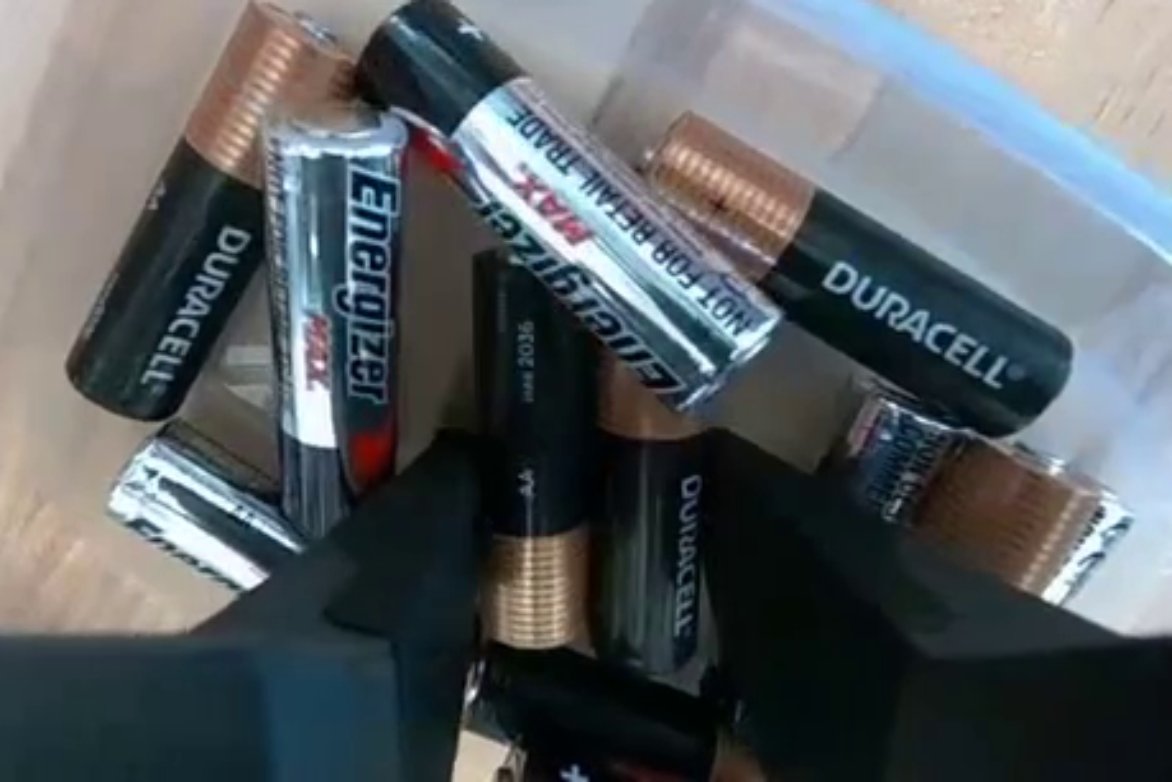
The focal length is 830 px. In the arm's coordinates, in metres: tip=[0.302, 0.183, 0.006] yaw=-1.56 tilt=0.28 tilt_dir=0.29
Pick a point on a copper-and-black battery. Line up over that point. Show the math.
Copper-and-black battery: pixel (532, 346)
Spot straight below the gripper: (595, 472)
Offset right in the image ≈ -0.007 m
Offset up in the image ≈ 0.019 m
Image right, in the arm's axes = (cos(yaw), sin(yaw)) = (cos(-1.56), sin(-1.56)) = (0.011, -1.000)
Image up, in the arm's axes = (-sin(yaw), cos(yaw)) = (1.000, 0.011)
Move = offset right × image right + offset up × image up = -0.007 × (0.011, -1.000) + 0.019 × (1.000, 0.011) = (0.019, 0.007) m
New position = tip + move = (0.302, 0.183) + (0.019, 0.007) = (0.321, 0.190) m
Distance to move = √(0.019² + 0.007²) = 0.02025 m
Lined up before the move (within 0.02 m)? 0.02025 ≥ 0.02, so no
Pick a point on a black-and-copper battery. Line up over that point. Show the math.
Black-and-copper battery: pixel (935, 333)
Spot straight below the gripper: (595, 472)
Offset right in the image ≈ 0.035 m
Offset up in the image ≈ 0.020 m
Image right, in the arm's axes = (cos(yaw), sin(yaw)) = (cos(-1.56), sin(-1.56)) = (0.011, -1.000)
Image up, in the arm's axes = (-sin(yaw), cos(yaw)) = (1.000, 0.011)
Move = offset right × image right + offset up × image up = 0.035 × (0.011, -1.000) + 0.020 × (1.000, 0.011) = (0.020, -0.035) m
New position = tip + move = (0.302, 0.183) + (0.020, -0.035) = (0.322, 0.148) m
Distance to move = √(0.020² + (-0.035)²) = 0.040 m
Lined up before the move (within 0.02 m)? 0.040 ≥ 0.02, so no
